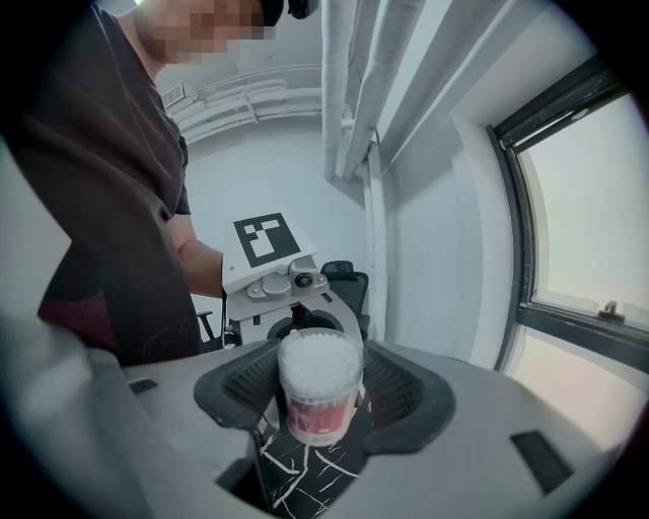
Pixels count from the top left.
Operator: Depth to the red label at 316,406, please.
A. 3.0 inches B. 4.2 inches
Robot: A
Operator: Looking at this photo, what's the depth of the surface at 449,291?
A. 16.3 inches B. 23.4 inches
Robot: B
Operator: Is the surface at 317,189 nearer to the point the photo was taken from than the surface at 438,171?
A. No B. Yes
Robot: A
